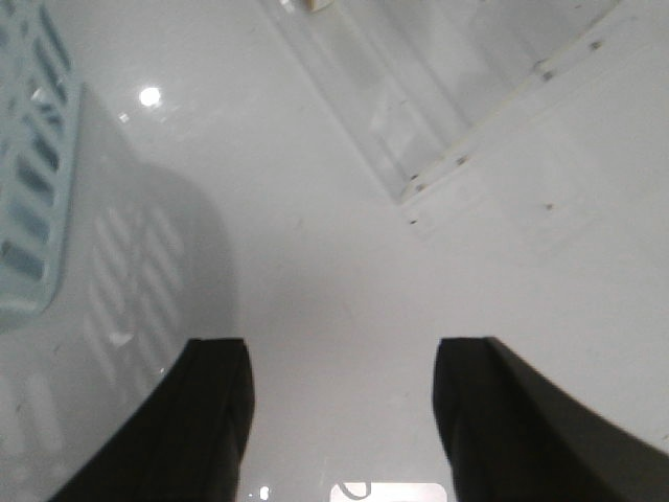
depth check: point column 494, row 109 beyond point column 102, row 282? Yes
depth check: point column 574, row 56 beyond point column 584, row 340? Yes
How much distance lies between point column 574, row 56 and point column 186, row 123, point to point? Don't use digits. Twenty-seven centimetres
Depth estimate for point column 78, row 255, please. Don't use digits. Thirty centimetres
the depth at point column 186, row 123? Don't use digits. Thirty-three centimetres
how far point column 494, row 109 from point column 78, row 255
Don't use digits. Twenty-eight centimetres
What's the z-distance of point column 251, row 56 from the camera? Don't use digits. Thirty-four centimetres
